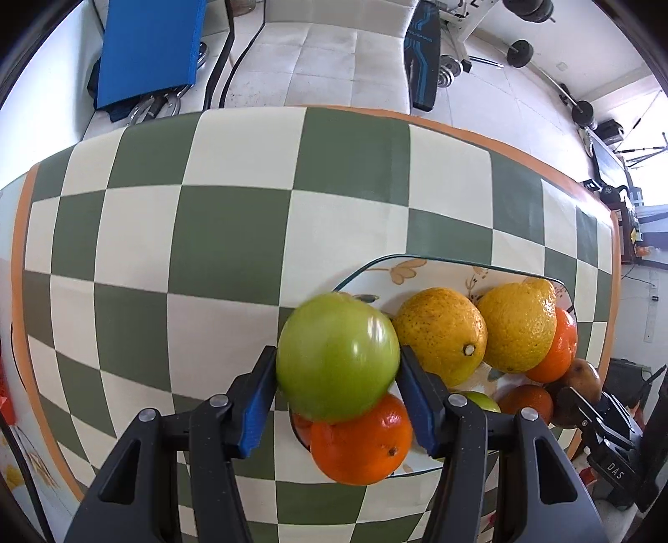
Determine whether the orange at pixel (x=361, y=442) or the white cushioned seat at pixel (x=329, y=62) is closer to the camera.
The orange
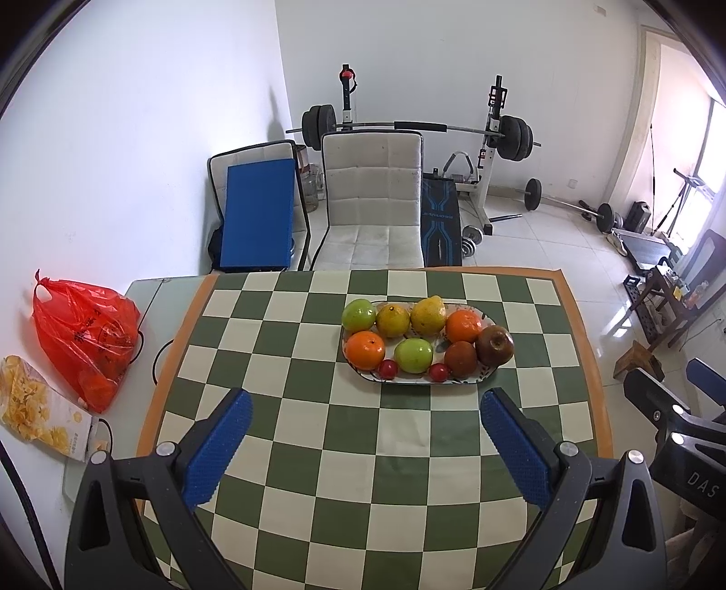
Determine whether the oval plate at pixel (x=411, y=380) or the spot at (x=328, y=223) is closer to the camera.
The oval plate at pixel (x=411, y=380)
